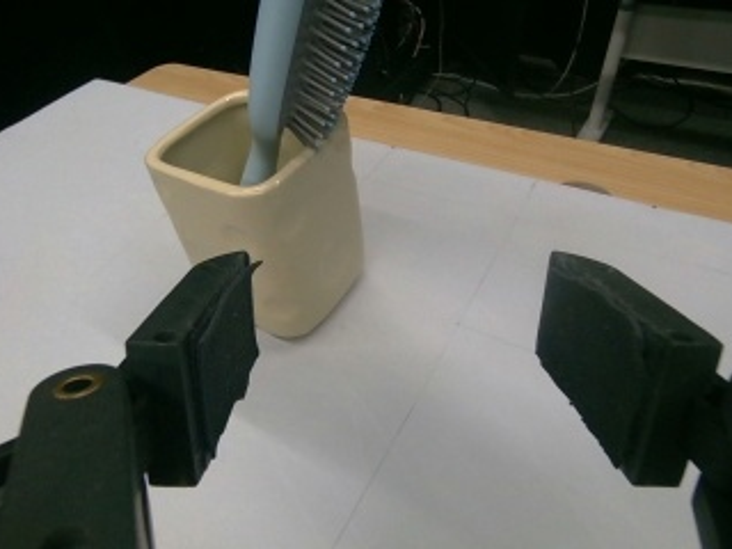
Distance of point 616,106 from the lens, in mm? Reply in plain English.
Answer:
Maybe 1705 mm.
Which has the larger distance to the camera, point 419,255 or point 266,483? Reply in plain English.
Answer:
Point 419,255 is farther.
Work out how far point 321,481 is from the camera's viewpoint. Report lengths in mm. Reply in plain English.
Answer:
Looks like 227 mm.
what's the real distance point 655,104 to point 266,483
Report lengths in mm. Reply in plain English.
Answer:
Roughly 1914 mm in a straight line.
Compute the norm of the vector from point 616,106 to point 94,344. Report lengths in mm. Reply in plain English.
Answer:
roughly 1846 mm
